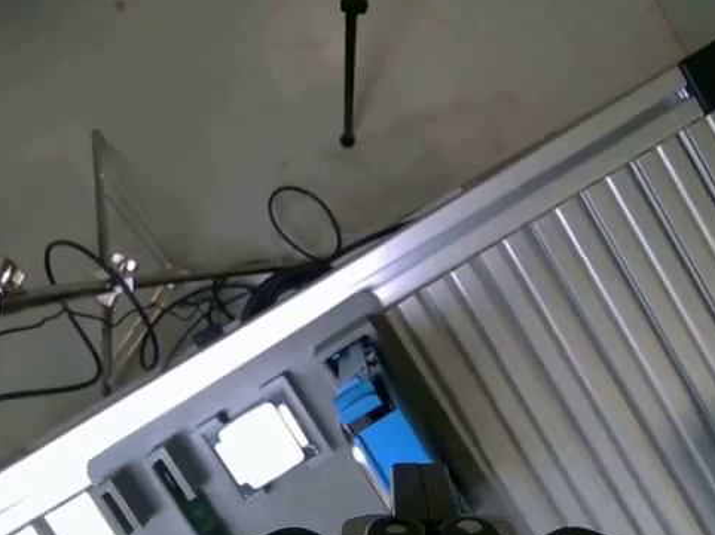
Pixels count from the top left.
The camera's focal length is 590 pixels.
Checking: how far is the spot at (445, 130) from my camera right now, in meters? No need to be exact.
1.22 meters
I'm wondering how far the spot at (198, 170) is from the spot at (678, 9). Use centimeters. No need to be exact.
105 centimeters
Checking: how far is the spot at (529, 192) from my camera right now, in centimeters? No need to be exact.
37 centimeters
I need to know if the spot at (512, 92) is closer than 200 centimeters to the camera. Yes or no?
Yes
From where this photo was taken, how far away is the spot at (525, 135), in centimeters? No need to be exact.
122 centimeters
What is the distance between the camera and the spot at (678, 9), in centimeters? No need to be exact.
118 centimeters
